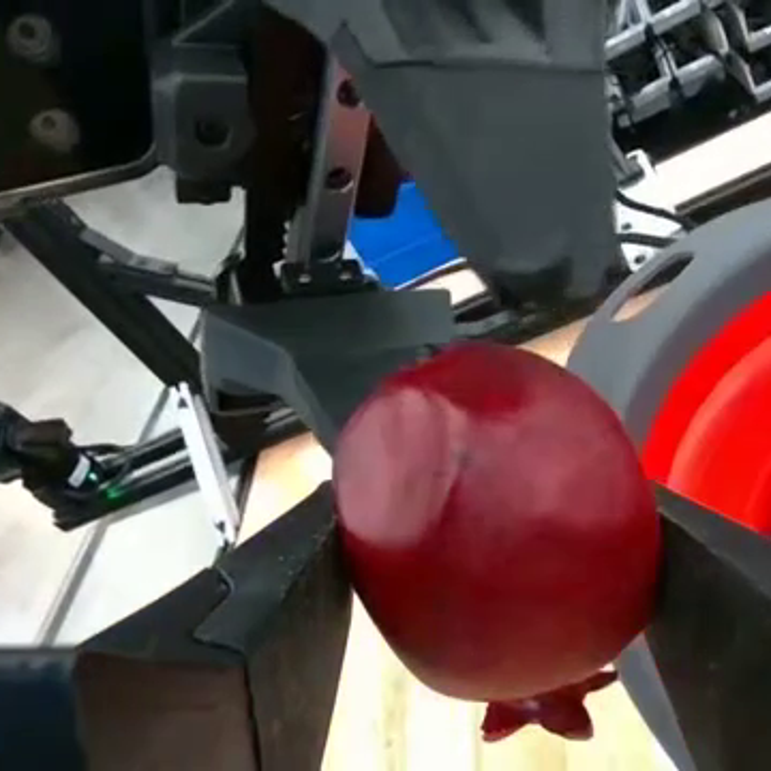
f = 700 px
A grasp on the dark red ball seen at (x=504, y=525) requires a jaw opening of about 3.9 centimetres.
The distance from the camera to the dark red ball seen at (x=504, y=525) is 7.9 centimetres.
